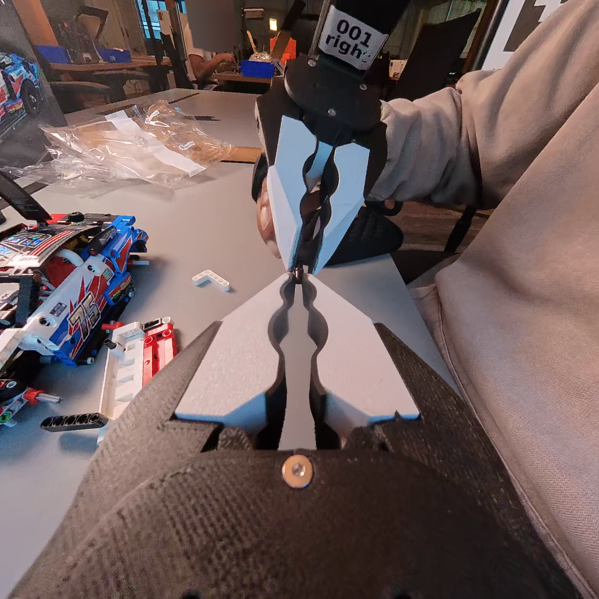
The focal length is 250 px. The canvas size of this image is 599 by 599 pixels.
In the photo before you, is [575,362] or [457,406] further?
[575,362]

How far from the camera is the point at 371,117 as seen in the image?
0.18 metres

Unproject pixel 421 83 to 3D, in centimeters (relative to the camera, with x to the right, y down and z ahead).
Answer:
(46.5, -82.5, 95.9)

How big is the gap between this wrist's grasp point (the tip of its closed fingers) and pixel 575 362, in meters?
0.18

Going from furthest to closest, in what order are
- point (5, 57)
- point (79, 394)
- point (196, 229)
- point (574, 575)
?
point (5, 57), point (196, 229), point (79, 394), point (574, 575)

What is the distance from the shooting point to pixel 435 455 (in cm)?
5.7

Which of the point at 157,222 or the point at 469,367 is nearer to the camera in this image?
the point at 469,367

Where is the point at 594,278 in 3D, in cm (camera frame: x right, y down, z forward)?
(18.8, -1.4, 16.0)

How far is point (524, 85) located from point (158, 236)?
0.46 metres

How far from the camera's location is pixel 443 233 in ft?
5.99

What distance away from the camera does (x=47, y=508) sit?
142mm

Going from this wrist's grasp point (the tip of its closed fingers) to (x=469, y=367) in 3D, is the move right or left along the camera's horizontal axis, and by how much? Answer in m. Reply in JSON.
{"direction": "right", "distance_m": 0.140}

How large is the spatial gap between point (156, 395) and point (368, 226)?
0.36 m

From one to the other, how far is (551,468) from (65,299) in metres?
0.35

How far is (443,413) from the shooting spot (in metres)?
0.07

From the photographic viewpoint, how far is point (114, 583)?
0.04 metres

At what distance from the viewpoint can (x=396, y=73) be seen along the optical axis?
3.92 m

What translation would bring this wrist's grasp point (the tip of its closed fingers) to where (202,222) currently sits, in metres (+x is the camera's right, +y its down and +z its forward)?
(-0.152, -0.107, 0.241)

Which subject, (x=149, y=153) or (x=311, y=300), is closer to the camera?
(x=311, y=300)

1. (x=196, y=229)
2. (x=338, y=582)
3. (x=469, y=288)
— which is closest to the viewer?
(x=338, y=582)

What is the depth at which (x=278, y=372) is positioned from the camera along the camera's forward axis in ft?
0.25

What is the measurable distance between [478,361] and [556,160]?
16.9 cm

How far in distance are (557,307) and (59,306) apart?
36.7cm

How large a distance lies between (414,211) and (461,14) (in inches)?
197.41

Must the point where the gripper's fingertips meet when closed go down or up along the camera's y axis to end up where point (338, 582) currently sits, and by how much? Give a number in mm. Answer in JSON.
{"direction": "down", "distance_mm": 57}

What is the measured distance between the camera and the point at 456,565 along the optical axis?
3.9 centimetres

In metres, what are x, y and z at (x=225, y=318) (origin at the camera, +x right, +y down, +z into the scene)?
(-0.029, 0.008, 0.097)
